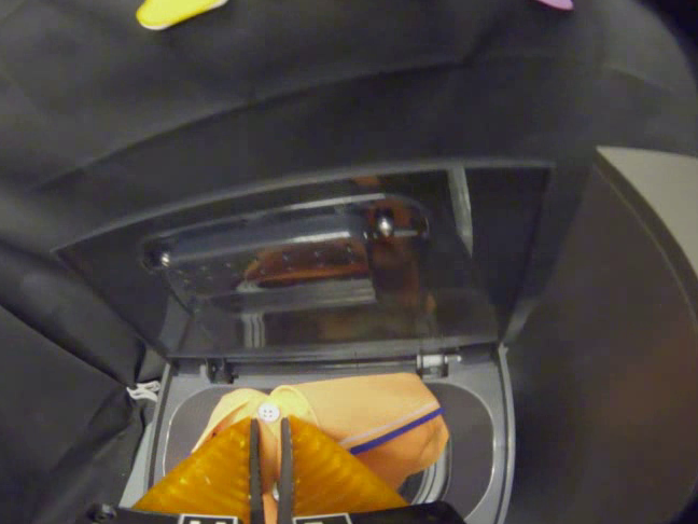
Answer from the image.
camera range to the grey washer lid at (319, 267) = 21 centimeters
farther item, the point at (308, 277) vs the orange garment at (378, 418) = The point at (308, 277)
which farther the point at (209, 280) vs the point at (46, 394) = The point at (46, 394)
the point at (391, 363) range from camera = 29 centimeters
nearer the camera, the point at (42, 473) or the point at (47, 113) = The point at (47, 113)
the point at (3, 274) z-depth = 53 centimeters
